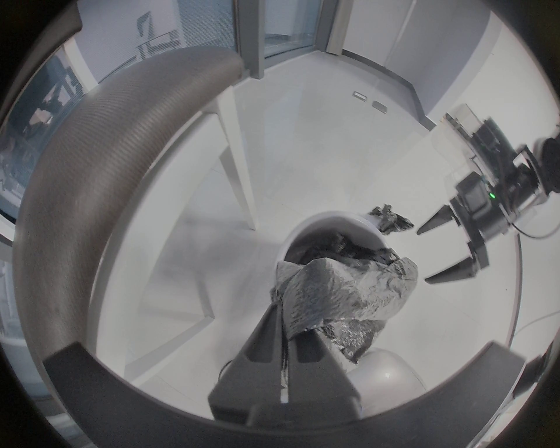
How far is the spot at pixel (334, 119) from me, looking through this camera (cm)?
The depth is 69.2 cm.
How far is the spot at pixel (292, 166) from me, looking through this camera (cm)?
The depth is 56.9 cm.
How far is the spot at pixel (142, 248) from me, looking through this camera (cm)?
The depth is 8.8 cm.
